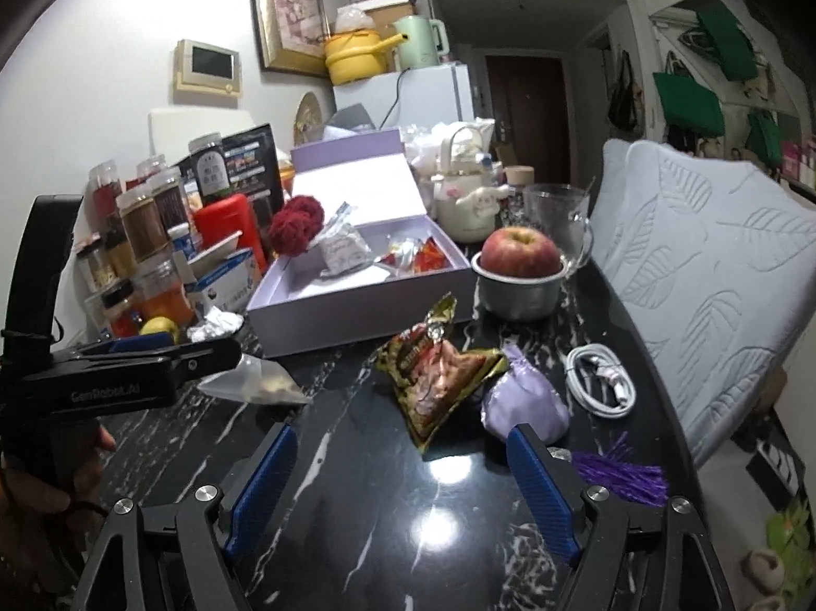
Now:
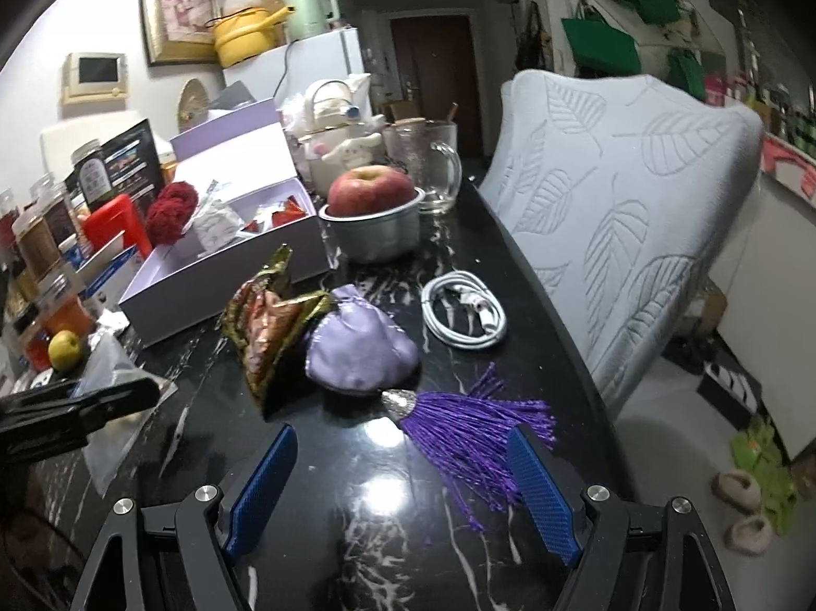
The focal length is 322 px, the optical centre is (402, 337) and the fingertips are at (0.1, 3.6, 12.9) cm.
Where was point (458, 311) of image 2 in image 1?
[593, 381]
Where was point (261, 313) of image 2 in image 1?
[438, 360]
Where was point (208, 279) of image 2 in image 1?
[353, 307]
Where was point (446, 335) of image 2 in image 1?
[589, 403]
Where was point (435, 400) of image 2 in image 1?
[584, 459]
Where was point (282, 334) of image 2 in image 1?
[461, 385]
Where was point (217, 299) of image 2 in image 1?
[355, 328]
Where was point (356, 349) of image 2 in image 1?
[531, 409]
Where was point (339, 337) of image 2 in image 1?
[516, 396]
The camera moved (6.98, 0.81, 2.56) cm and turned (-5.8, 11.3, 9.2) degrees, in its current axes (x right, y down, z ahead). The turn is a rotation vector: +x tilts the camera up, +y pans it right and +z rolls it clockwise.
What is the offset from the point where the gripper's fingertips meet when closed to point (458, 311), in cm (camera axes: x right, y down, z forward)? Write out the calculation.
Same point in image 1: (593, 381)
Lens distortion: too large to triangulate
Depth ≈ 22.9 cm
Right of the camera = (x - centre x) × depth / focal length = (458 - 402) × 22.9 / 322 = 4.0 cm
Down from the camera = (y - centre y) × depth / focal length = (311 - 337) × 22.9 / 322 = -1.8 cm
Offset = (right, down, depth) - fingertips = (4.0, -1.8, 22.9) - (0.1, 3.6, 12.9) = (3.9, -5.4, 10.0) cm
Would closing now pinch that exact spot? no
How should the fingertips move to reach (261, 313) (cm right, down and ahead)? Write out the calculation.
Same point in image 1: (438, 360)
Lens distortion: too large to triangulate
Depth ≈ 18.6 cm
Right of the camera ≈ -8.7 cm
Down from the camera ≈ -1.5 cm
Offset = (right, down, depth) - fingertips = (-8.7, -1.5, 18.6) - (0.1, 3.6, 12.9) = (-8.8, -5.1, 5.7) cm
Would closing now pinch that exact spot? no
